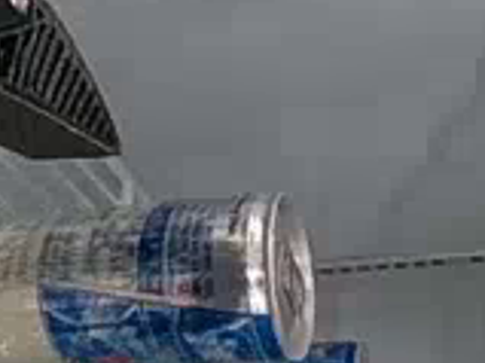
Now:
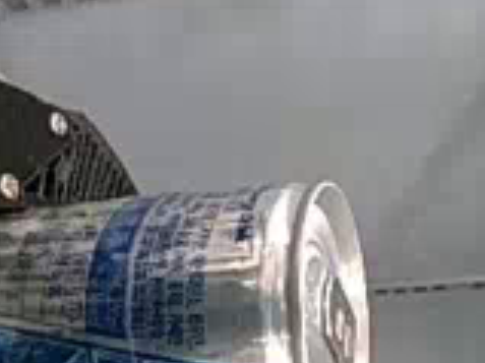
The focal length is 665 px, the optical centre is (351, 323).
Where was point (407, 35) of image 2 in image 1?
[420, 8]
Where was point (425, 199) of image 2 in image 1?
[429, 173]
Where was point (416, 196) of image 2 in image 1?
[420, 170]
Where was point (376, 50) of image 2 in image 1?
[390, 23]
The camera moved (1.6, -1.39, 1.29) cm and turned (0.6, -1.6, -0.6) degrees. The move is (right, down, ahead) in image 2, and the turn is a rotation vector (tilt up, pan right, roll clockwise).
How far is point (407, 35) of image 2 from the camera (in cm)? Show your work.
Match in image 1: (420, 8)
Lens distortion: small
With the camera's turn undone = (420, 8) rotated by (-0.6, 1.6, 0.6) degrees = (442, 16)
Shift in x = 442 - 407 = 35 px
Pixels from centre = 442 - 351 = 91 px
Depth = (focal length * move right - pixels from centre * move ahead) / shift = (665 * 1.6 - 91 * 1.29) / 35 = (1064 - 117.39) / 35 = 946.61 / 35 = 27.0 cm
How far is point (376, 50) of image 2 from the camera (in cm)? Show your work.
Match in image 1: (390, 23)
Lens distortion: small
With the camera's turn undone = (390, 23) rotated by (-0.6, 1.6, 0.6) degrees = (412, 31)
Shift in x = 412 - 376 = 36 px
Pixels from centre = 412 - 351 = 61 px
Depth = (focal length * move right - pixels from centre * move ahead) / shift = (665 * 1.6 - 61 * 1.29) / 36 = (1064 - 78.69) / 36 = 985.31 / 36 = 27.4 cm
